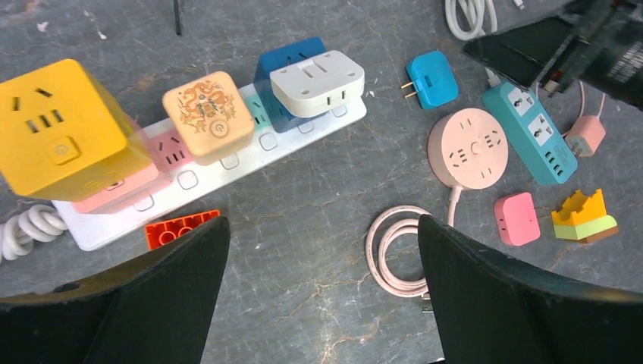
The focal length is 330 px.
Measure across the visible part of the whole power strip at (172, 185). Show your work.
Actual span ≈ 29.7 cm
Edges: (68, 227), (366, 109)
Span in the image = sqrt((366 - 68)^2 + (227 - 109)^2) = 321 px
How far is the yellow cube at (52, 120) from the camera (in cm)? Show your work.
Actual span ≈ 7.8 cm
Edges: (29, 73), (90, 195)
Span in the image = sqrt((90 - 29)^2 + (195 - 73)^2) = 136 px
Depth = focal length * actual span / span in the image = 330 * 7.8 / 136 = 18.9 cm
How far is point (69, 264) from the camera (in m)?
0.295
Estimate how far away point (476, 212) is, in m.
0.429
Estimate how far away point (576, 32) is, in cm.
25.6
